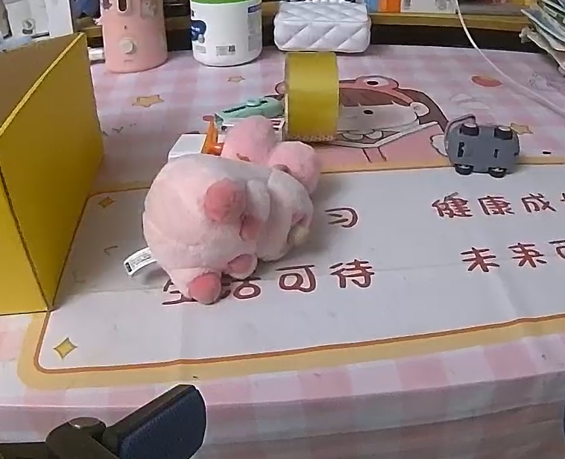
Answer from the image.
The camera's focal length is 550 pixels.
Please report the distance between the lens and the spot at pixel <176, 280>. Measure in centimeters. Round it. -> 33
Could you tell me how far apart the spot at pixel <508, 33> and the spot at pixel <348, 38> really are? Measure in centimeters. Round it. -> 28
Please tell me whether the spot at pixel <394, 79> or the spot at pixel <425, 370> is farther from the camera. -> spot at pixel <394, 79>
